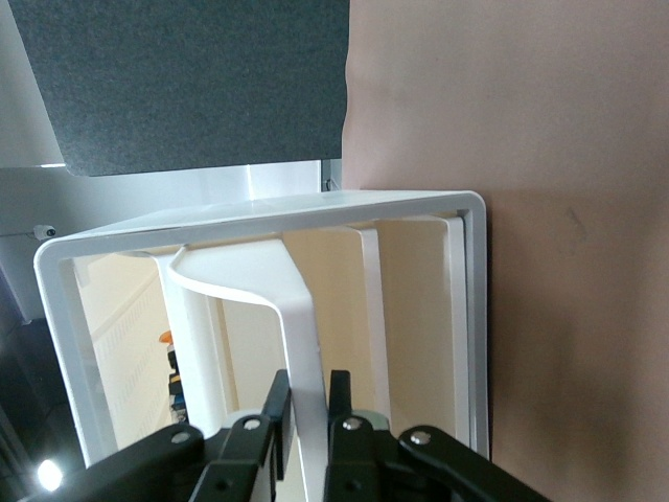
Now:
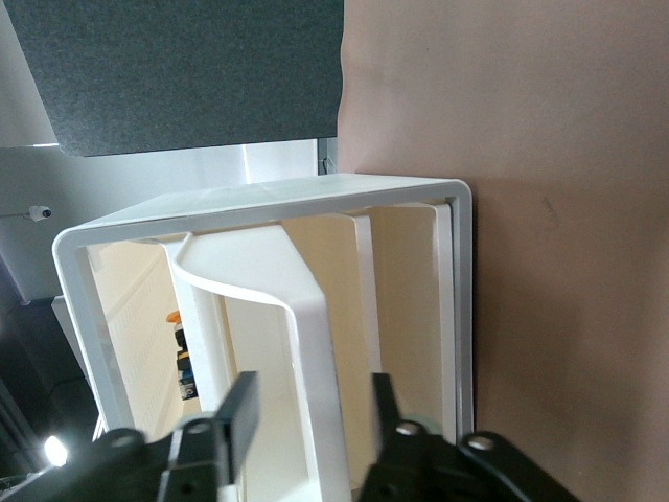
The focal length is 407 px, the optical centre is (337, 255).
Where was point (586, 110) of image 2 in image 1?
[617, 110]
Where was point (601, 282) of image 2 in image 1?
[638, 300]
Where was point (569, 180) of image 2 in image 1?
[597, 188]
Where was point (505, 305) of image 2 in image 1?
[524, 326]
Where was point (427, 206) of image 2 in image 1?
[437, 219]
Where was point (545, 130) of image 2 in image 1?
[568, 135]
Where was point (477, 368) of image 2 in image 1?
[492, 395]
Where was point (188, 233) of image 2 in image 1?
[182, 246]
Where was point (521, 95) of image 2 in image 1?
[540, 100]
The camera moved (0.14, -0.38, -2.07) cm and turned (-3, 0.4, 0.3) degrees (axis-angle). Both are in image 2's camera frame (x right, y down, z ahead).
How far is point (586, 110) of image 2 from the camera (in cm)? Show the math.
Same point in image 1: (617, 110)
Lens distortion: small
Corrected for the turn = (617, 110) rotated by (3, -0.4, -0.3) degrees = (618, 85)
Shift in x = 618 - 586 = 32 px
Pixels from centre = 618 - 337 = 281 px
Depth = (focal length · move right - pixels from centre · move ahead) / shift = (407 · 0.14 - 281 · (-2.07)) / 32 = (56.98 - (-581.67)) / 32 = 638.65 / 32 = 20.0 cm
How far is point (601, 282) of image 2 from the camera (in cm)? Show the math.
Same point in image 1: (638, 300)
Lens distortion: small
Corrected for the turn = (638, 300) rotated by (3, -0.4, -0.3) degrees = (633, 277)
Shift in x = 633 - 601 = 32 px
Pixels from centre = 633 - 337 = 296 px
Depth = (focal length · move right - pixels from centre · move ahead) / shift = (407 · 0.14 - 296 · (-2.07)) / 32 = (56.98 - (-612.72)) / 32 = 669.7 / 32 = 20.9 cm
